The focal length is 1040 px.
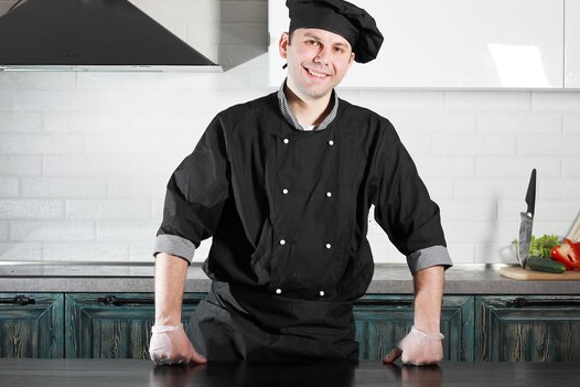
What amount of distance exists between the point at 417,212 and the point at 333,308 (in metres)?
0.35

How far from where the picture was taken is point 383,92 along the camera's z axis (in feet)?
15.3

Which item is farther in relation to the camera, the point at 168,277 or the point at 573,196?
the point at 573,196

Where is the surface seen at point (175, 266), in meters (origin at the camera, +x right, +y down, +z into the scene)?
(-0.30, 0.19, 2.70)

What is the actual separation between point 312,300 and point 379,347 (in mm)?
1286

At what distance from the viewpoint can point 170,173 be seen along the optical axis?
15.3 ft

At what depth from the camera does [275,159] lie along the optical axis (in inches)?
115

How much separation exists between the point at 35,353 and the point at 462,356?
1671mm

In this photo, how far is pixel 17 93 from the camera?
15.2ft

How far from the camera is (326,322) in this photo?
2847 millimetres

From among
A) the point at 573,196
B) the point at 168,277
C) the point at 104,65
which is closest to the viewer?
the point at 168,277

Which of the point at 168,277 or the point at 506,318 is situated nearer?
the point at 168,277

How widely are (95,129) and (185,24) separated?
2.03 feet

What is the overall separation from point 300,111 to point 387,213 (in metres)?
0.38

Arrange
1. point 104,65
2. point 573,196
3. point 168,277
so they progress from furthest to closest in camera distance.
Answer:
point 573,196 → point 104,65 → point 168,277

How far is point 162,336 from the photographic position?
8.31ft

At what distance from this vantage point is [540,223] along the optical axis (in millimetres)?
4744

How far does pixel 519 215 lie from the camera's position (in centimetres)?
470

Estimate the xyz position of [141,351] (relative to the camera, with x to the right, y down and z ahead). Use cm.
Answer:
(-58, 62, 406)

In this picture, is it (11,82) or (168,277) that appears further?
(11,82)

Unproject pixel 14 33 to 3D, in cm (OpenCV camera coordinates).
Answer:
(-109, -63, 412)

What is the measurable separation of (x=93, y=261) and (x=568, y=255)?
2.07 meters

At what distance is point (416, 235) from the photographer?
284 cm
